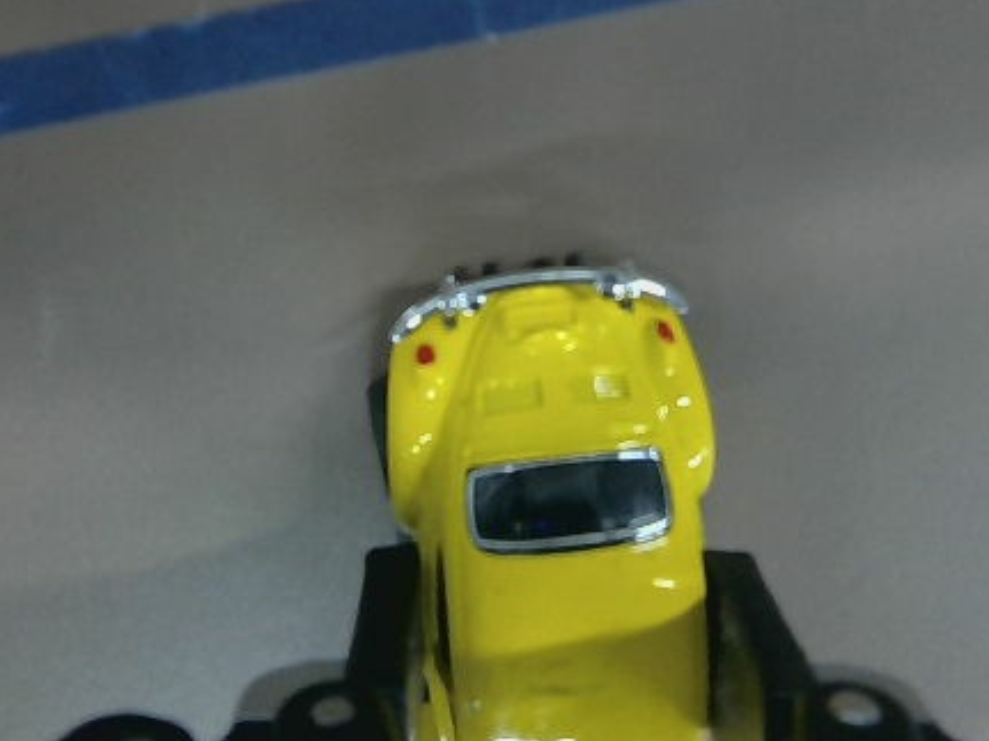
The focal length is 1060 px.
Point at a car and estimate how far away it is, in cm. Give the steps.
Pixel: (547, 434)
Edges: (398, 520), (701, 520)
Size in pixels = 701 - 398 = 303 px
True size ≈ 4.1 cm
Depth = focal length · true size / size in pixels = 1060 · 4.1 / 303 = 14.3 cm
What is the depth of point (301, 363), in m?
0.164
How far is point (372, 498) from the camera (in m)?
0.174
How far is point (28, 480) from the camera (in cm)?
16.6
